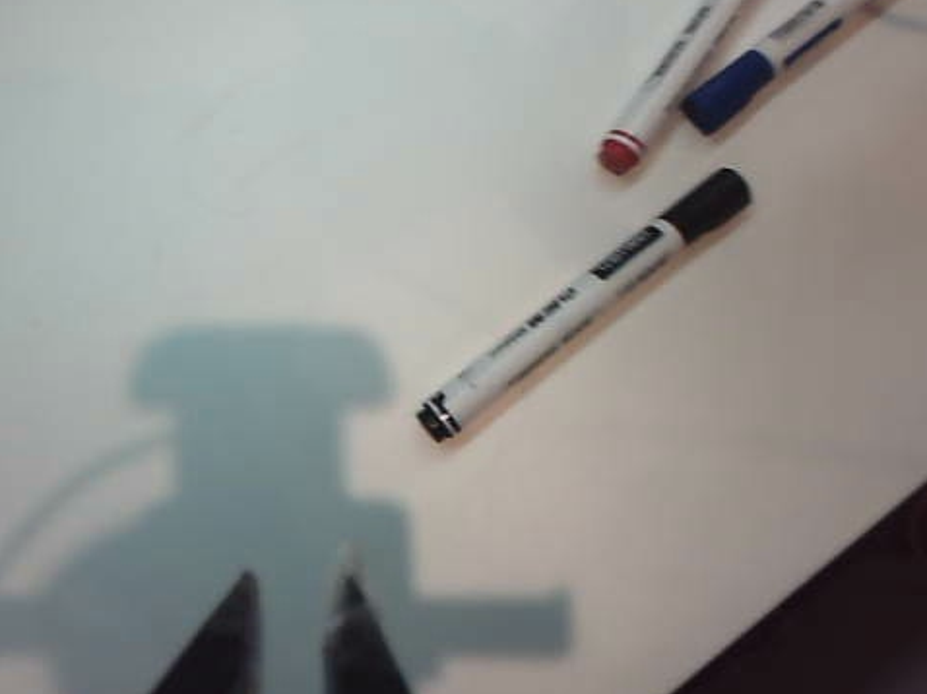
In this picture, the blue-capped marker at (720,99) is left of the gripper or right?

Right for the blue-capped marker at (720,99).

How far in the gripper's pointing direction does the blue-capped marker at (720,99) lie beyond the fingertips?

Roughly 0.246 m ahead of the tips.

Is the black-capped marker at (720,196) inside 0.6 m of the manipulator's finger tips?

yes

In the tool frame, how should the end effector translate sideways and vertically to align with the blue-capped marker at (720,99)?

The alignment correction needed for the blue-capped marker at (720,99) in the gripper's frame is 0.129 m right and 0.027 m down.

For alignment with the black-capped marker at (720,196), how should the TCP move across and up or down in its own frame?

Move the gripper 0.127 m right and 0.055 m down.

